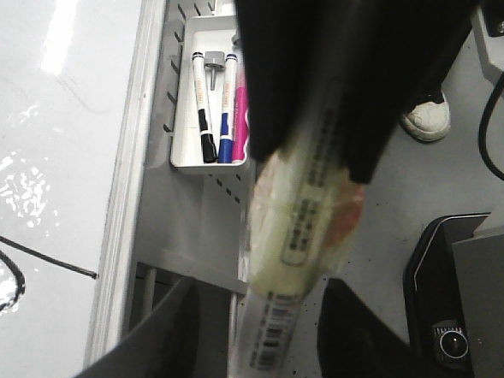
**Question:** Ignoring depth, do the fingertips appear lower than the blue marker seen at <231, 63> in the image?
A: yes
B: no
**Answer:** A

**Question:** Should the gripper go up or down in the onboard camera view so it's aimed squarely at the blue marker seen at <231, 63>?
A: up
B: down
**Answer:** A

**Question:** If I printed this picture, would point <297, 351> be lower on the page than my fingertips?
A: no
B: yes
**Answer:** B

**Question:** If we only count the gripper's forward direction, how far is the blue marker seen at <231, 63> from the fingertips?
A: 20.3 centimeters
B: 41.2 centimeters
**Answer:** B

